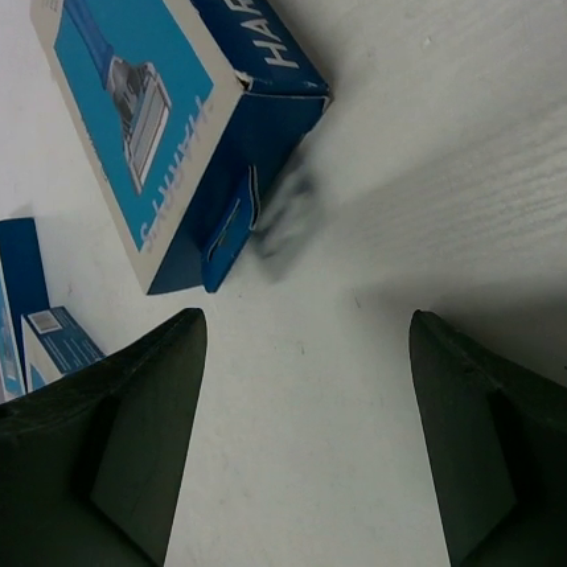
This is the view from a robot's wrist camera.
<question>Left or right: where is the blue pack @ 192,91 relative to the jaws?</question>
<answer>left</answer>
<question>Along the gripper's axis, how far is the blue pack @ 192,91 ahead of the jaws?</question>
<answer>0.066 m</answer>
